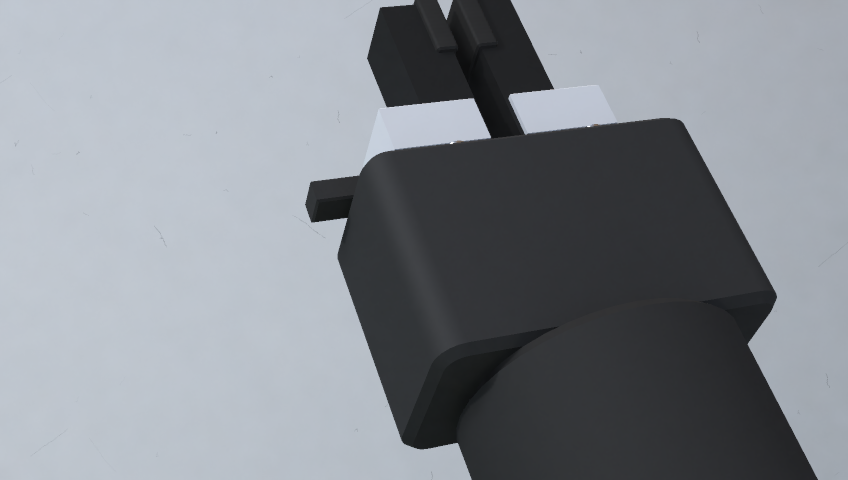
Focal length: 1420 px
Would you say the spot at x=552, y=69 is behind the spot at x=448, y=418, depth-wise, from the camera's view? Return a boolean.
True

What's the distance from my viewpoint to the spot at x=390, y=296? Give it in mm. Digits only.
296

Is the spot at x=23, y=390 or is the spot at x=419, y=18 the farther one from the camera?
spot at x=23, y=390

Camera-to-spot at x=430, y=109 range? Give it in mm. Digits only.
325

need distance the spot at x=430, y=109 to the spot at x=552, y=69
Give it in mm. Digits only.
1177

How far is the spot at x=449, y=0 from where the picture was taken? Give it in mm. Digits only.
1517

